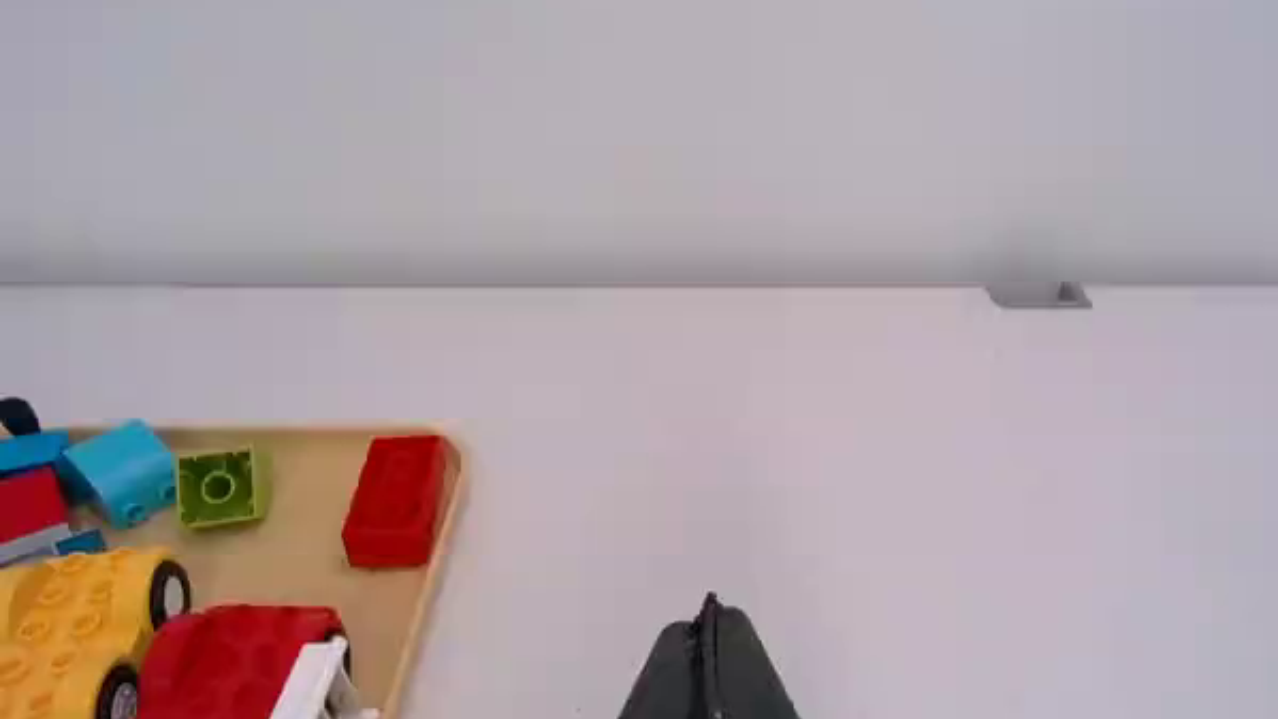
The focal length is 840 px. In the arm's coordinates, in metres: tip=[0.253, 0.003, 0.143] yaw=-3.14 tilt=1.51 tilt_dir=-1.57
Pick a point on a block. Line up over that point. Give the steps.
Block: pixel (391, 521)
Spot straight below the gripper: below the image
Error right in the image ≈ -0.129 m
Error up in the image ≈ 0.199 m
Image right, in the arm's axes = (cos(yaw), sin(yaw)) = (cos(-3.14), sin(-3.14)) = (-1.000, -0.002)
Image up, in the arm's axes = (-sin(yaw), cos(yaw)) = (0.002, -1.000)
Move = error right * image right + error up * image up = -0.129 * (-1.000, -0.002) + 0.199 * (0.002, -1.000) = (0.129, -0.199) m
Target = tip + move = (0.253, 0.003) + (0.129, -0.199) = (0.382, -0.196) m
Distance to move = sqrt(0.129^2 + (-0.199)^2) = 0.237 m
Already lined up (within 0.02 m)? 0.237 >= 0.02, so no
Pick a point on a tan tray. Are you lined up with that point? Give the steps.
Tan tray: pixel (286, 557)
Spot straight below the gripper: below the image
Error right in the image ≈ -0.177 m
Error up in the image ≈ 0.198 m
Image right, in the arm's axes = (cos(yaw), sin(yaw)) = (cos(-3.14), sin(-3.14)) = (-1.000, -0.002)
Image up, in the arm's axes = (-sin(yaw), cos(yaw)) = (0.002, -1.000)
Move = error right * image right + error up * image up = -0.177 * (-1.000, -0.002) + 0.198 * (0.002, -1.000) = (0.177, -0.198) m
Target = tip + move = (0.253, 0.003) + (0.177, -0.198) = (0.430, -0.195) m
Distance to move = sqrt(0.177^2 + (-0.198)^2) = 0.266 m
Lined up (within 0.02 m)? 0.266 >= 0.02, so no
